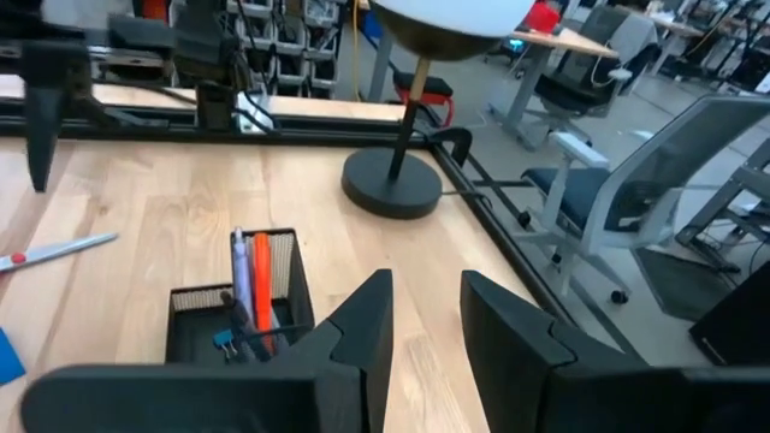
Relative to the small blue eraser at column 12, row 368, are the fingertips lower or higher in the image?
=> The fingertips are higher in the image.
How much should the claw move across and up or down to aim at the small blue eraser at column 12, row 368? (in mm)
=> Shift 293 millimeters to the left and 153 millimeters down.
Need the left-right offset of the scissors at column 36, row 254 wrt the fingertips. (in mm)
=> Roughly 347 millimeters to the left.
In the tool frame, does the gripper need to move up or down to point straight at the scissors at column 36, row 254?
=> In the end effector's frame, the vertical direction toward the scissors at column 36, row 254 is down.
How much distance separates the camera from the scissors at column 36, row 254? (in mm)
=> Close to 370 millimeters.
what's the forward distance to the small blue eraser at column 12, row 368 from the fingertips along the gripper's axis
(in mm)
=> Approximately 136 millimeters.
